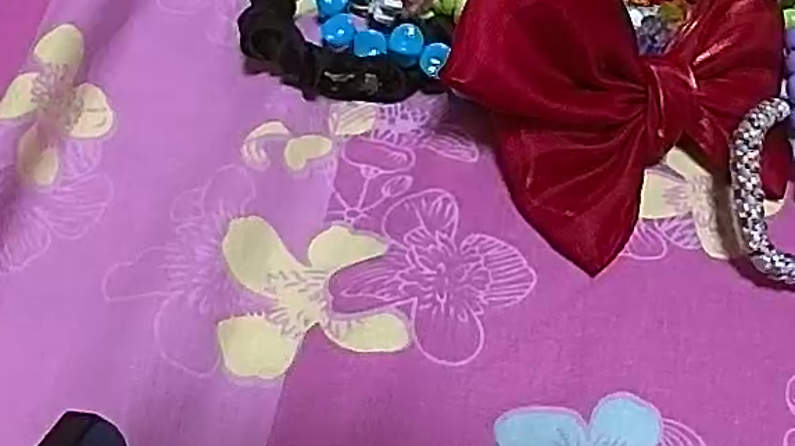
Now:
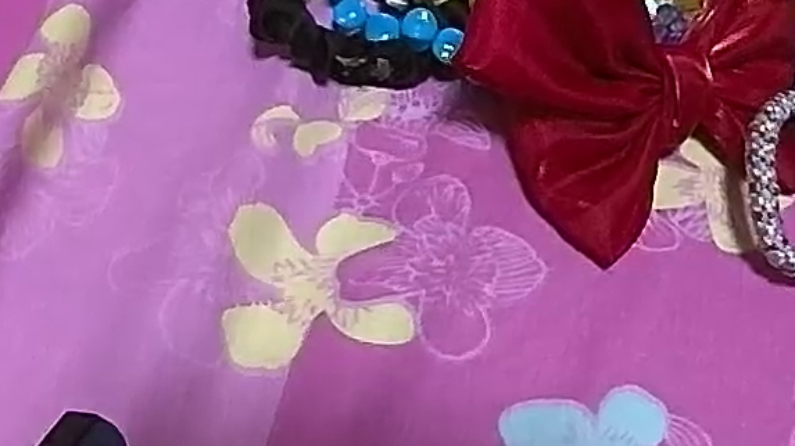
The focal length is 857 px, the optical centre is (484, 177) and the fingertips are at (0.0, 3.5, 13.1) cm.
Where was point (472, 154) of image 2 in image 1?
[460, 166]
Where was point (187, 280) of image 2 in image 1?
[181, 291]
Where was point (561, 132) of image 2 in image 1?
[547, 143]
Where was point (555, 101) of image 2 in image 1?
[541, 113]
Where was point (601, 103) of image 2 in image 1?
[586, 114]
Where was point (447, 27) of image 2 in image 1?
[433, 41]
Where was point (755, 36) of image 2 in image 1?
[738, 45]
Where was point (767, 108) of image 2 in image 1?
[752, 116]
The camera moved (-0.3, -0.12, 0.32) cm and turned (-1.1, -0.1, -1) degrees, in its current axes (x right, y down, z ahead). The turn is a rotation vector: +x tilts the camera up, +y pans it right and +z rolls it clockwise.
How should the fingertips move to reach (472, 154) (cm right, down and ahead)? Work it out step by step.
Same point in image 1: (460, 166)
Lens distortion: too large to triangulate
Depth ≈ 20.7 cm
Right of the camera = (x - centre x) * depth / focal length = (472 - 484) * 20.7 / 857 = -0.3 cm
Down from the camera = (y - centre y) * depth / focal length = (154 - 177) * 20.7 / 857 = -0.6 cm
Offset = (right, down, depth) - fingertips = (-0.3, -0.6, 20.7) - (0.0, 3.5, 13.1) = (-0.3, -4.1, 7.6) cm
Is that point where the fingertips would close? no
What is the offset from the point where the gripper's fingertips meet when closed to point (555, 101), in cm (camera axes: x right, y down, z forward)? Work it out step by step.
Same point in image 1: (541, 113)
Lens distortion: too large to triangulate
Depth ≈ 19.5 cm
Right of the camera = (x - centre x) * depth / focal length = (555 - 484) * 19.5 / 857 = 1.6 cm
Down from the camera = (y - centre y) * depth / focal length = (101 - 177) * 19.5 / 857 = -1.7 cm
Offset = (right, down, depth) - fingertips = (1.6, -1.7, 19.5) - (0.0, 3.5, 13.1) = (1.6, -5.2, 6.4) cm
Is that point where the fingertips would close? no
